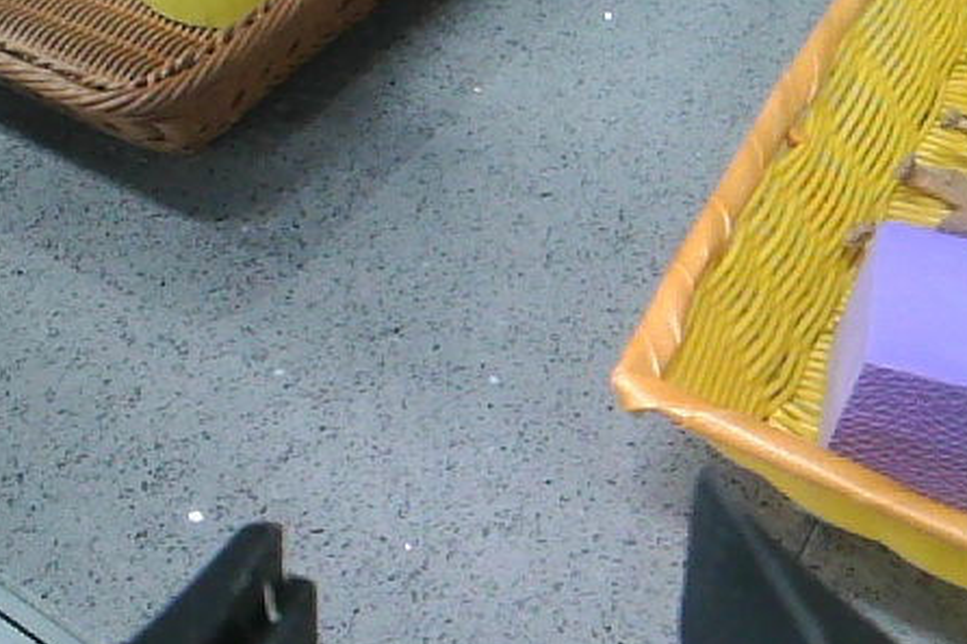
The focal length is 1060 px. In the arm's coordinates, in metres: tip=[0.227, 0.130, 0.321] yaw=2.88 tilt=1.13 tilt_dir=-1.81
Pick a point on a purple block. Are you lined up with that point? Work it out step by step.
Purple block: at (965, 369)
Spot straight below the gripper: below the image
Gap right in the image ~ 0.123 m
Gap up in the image ~ 0.130 m
Image right, in the arm's axes = (cos(yaw), sin(yaw)) = (cos(2.88), sin(2.88)) = (-0.966, 0.259)
Image up, in the arm's axes = (-sin(yaw), cos(yaw)) = (-0.259, -0.966)
Move = gap right * image right + gap up * image up = 0.123 * (-0.966, 0.259) + 0.130 * (-0.259, -0.966) = (-0.152, -0.094) m
Goal = tip + move = (0.227, 0.130) + (-0.152, -0.094) = (0.075, 0.036) m
Length of the move = sqrt((-0.152)**2 + (-0.094)**2) = 0.179 m
Lined up (within 0.02 m)? 0.179 >= 0.02, so no
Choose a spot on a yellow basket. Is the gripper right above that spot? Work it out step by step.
Yellow basket: at (738, 239)
Spot straight below the gripper: below the image
Gap right in the image ~ 0.075 m
Gap up in the image ~ 0.196 m
Image right, in the arm's axes = (cos(yaw), sin(yaw)) = (cos(2.88), sin(2.88)) = (-0.966, 0.259)
Image up, in the arm's axes = (-sin(yaw), cos(yaw)) = (-0.259, -0.966)
Move = gap right * image right + gap up * image up = 0.075 * (-0.966, 0.259) + 0.196 * (-0.259, -0.966) = (-0.123, -0.170) m
Goal = tip + move = (0.227, 0.130) + (-0.123, -0.170) = (0.104, -0.040) m
Length of the move = sqrt((-0.123)**2 + (-0.170)**2) = 0.210 m
Lined up (within 0.02 m)? 0.210 >= 0.02, so no
